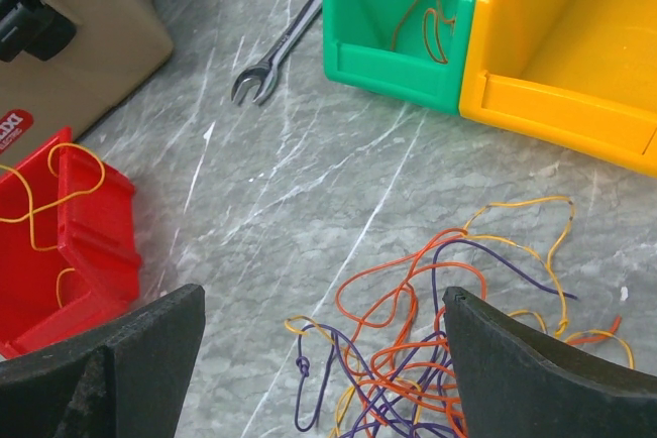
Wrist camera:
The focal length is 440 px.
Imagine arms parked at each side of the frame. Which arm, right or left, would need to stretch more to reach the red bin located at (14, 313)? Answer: Right.
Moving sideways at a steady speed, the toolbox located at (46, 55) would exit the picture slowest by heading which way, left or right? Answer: Right.
